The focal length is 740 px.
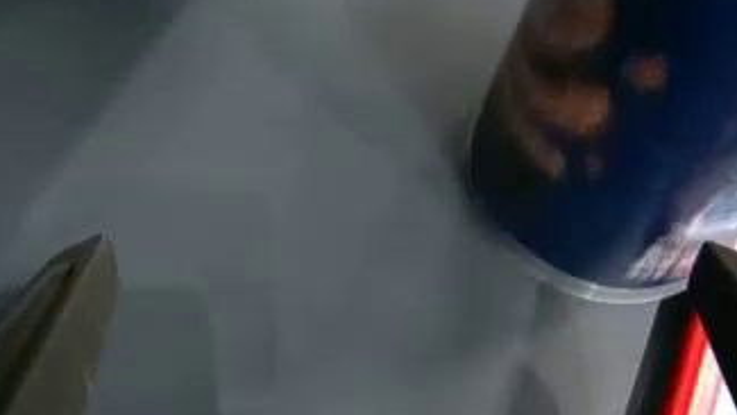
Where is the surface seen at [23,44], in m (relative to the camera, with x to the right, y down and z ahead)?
(-0.087, -0.041, 0.192)

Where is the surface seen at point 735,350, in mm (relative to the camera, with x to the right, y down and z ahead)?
(57, 22, 114)

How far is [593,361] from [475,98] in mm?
73

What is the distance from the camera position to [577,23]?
0.414 ft

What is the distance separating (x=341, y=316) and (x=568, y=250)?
0.169 ft

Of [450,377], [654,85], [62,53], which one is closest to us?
[654,85]

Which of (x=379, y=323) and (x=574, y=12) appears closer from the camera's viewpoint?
(x=574, y=12)

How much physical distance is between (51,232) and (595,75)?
0.390 feet

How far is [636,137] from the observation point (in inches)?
5.05

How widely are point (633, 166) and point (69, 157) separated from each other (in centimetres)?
12.5

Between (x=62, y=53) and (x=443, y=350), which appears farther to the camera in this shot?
(x=62, y=53)

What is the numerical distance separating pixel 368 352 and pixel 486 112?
0.061 metres

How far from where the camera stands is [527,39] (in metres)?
0.144

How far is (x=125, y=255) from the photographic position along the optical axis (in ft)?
0.540

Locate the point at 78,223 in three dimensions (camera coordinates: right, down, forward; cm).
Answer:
(-6.6, 0.4, 16.8)

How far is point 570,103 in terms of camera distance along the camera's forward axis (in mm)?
135

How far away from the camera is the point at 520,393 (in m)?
0.156

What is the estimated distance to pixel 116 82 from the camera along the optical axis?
0.617ft

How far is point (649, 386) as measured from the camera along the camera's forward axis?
0.162 meters

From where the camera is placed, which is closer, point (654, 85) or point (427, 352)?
point (654, 85)

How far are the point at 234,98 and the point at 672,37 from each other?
0.109 metres

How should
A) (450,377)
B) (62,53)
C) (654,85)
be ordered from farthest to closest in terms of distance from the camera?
(62,53), (450,377), (654,85)

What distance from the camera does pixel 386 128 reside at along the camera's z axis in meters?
0.188
